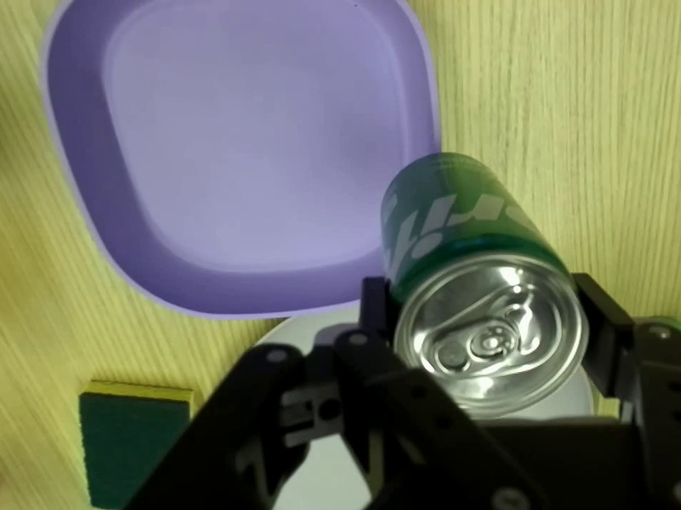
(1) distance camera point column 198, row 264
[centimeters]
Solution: 31
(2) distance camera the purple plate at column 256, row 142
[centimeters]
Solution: 29
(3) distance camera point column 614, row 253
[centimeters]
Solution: 31
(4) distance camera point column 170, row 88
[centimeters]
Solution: 27
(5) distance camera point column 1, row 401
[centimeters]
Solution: 38
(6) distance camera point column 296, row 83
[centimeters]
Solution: 27
